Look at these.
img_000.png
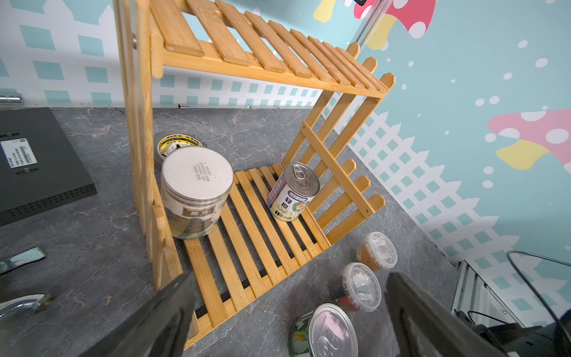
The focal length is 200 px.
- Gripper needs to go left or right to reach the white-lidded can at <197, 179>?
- Measured against the claw, the white-lidded can at <197, 179> lies left.
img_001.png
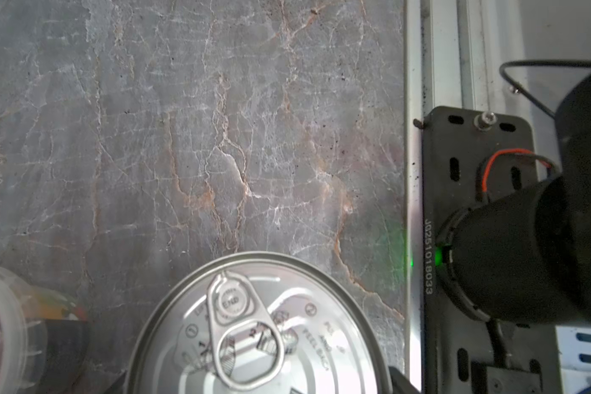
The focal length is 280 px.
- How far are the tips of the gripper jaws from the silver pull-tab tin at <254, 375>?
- The Euclidean distance from the gripper fingertips to the silver pull-tab tin at <254, 375> is 2.4 cm.
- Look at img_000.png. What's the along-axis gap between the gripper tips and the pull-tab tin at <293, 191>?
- Ignoring sideways offset, the pull-tab tin at <293, 191> is ahead of the fingertips along the approach axis by 22.7 cm.
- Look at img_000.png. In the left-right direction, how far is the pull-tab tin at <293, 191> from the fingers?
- The off-center distance of the pull-tab tin at <293, 191> from the gripper centerline is 0.9 cm to the right.
